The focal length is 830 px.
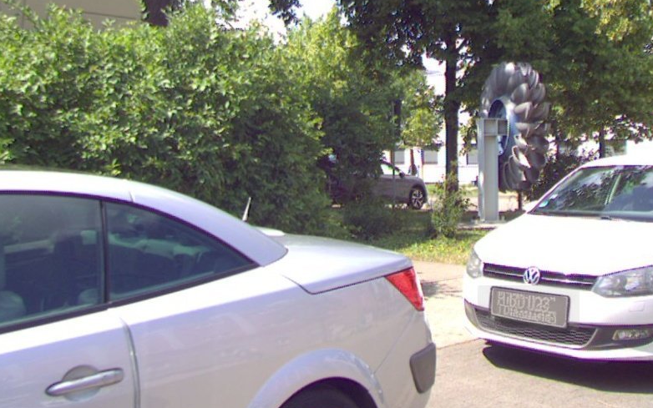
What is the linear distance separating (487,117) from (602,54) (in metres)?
3.73

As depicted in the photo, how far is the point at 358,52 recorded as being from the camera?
2413 cm

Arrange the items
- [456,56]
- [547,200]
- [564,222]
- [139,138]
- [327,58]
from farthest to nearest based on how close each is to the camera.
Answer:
[327,58], [456,56], [139,138], [547,200], [564,222]

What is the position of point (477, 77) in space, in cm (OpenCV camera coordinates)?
(344, -282, 1910)

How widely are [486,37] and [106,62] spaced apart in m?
13.6

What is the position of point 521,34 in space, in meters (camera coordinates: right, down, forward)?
(4.16, -3.52, 17.85)

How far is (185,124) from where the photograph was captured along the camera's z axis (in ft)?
24.8

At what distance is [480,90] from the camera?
1955cm

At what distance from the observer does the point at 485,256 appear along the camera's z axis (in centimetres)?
586

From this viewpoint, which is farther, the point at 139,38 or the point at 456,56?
the point at 456,56

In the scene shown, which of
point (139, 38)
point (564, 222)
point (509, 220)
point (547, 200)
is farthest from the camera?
point (139, 38)

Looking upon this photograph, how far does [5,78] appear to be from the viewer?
709cm

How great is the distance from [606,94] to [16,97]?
14070mm

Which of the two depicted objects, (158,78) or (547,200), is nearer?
(547,200)

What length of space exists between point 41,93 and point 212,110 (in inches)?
62.0

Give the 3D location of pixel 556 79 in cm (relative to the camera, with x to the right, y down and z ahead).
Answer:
(510, -270, 1869)

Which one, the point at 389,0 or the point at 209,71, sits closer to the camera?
the point at 209,71

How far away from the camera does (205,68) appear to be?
808 cm

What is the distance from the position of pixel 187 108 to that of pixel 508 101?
9475 millimetres

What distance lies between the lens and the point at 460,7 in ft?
65.0

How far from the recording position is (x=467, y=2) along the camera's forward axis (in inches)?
747

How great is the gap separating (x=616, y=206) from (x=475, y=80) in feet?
45.6

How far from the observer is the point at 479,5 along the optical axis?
70.2 ft
